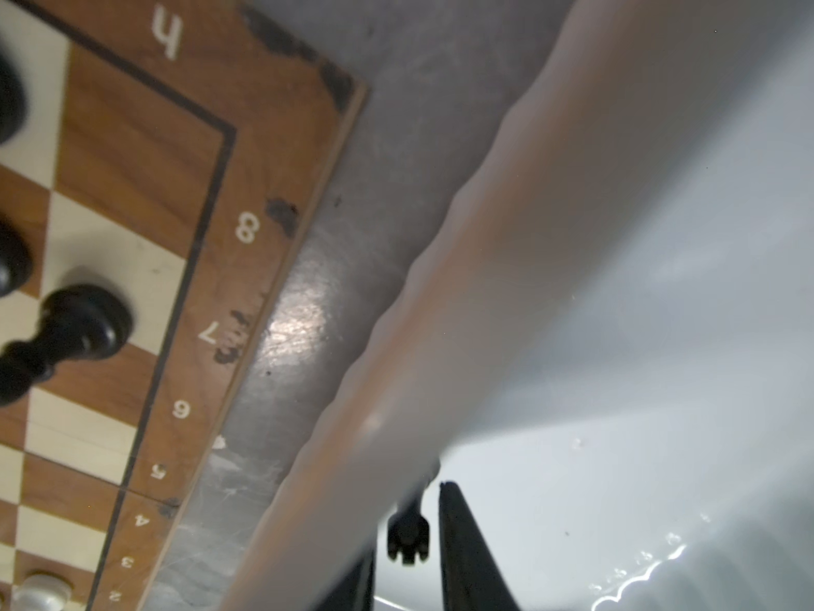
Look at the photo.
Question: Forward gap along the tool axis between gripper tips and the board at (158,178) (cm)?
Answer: 0.5 cm

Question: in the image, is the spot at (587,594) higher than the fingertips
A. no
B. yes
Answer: A. no

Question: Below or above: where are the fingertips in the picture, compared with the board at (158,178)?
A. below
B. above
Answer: A. below

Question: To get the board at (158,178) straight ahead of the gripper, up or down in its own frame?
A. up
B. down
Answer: A. up

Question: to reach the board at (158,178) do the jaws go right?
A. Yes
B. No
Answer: B. No

